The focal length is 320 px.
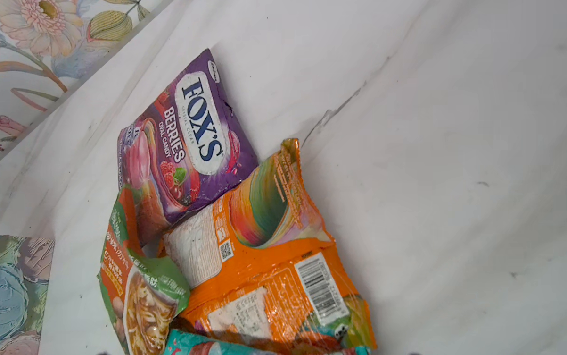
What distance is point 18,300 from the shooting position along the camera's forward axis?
1.168 ft

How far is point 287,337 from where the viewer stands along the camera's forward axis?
0.190 meters

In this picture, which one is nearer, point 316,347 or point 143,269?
point 316,347

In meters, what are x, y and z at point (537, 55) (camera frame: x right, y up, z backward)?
(0.134, 0.060, -0.185)

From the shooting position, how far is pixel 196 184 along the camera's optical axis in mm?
254

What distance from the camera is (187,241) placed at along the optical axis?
0.243 metres

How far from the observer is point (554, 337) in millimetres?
156

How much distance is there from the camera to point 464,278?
0.177 meters

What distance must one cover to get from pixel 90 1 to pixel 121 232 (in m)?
0.327

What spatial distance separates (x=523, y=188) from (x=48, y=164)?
54.8 centimetres

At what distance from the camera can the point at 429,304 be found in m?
0.181

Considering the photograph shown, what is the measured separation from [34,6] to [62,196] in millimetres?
231

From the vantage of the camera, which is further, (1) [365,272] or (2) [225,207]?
(2) [225,207]

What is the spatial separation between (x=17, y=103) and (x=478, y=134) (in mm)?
658

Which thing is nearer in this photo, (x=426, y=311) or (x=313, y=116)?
(x=426, y=311)

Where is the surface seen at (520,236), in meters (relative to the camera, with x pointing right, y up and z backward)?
(0.118, -0.028, -0.170)

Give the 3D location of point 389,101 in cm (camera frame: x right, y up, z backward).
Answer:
(6.8, 4.6, -21.7)

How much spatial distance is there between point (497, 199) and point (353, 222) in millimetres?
77

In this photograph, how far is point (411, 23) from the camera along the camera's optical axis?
0.222 m

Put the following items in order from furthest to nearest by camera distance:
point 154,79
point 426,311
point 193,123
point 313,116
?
point 154,79 → point 193,123 → point 313,116 → point 426,311

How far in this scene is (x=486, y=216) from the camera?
0.585ft

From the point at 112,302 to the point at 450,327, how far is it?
271 millimetres

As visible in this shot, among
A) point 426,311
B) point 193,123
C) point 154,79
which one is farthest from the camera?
point 154,79
